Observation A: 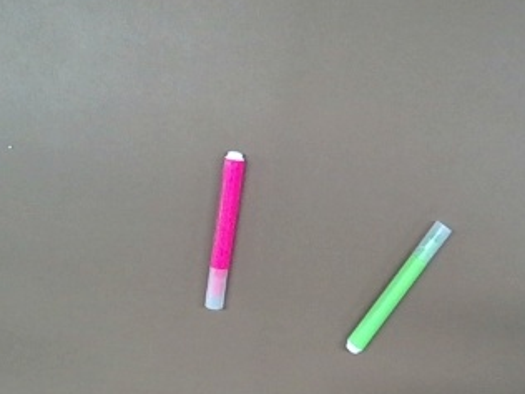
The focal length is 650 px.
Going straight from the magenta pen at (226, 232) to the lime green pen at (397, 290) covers 0.15 metres.
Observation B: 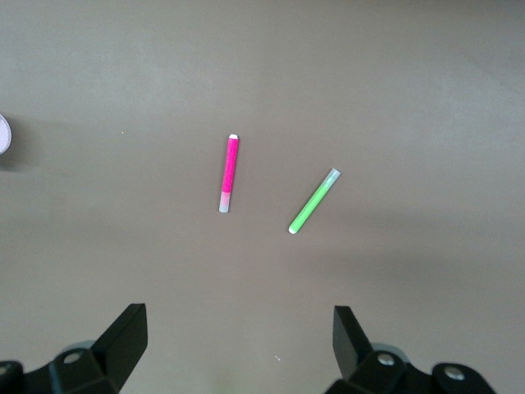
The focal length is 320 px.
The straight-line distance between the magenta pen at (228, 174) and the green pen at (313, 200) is 0.15 metres.
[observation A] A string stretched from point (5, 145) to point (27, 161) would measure 0.02 metres.
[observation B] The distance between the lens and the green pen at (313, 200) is 0.54 metres.
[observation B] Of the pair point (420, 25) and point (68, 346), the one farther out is point (68, 346).
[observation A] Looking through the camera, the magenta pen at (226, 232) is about 0.54 metres away.
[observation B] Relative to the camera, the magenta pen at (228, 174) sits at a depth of 0.54 metres.
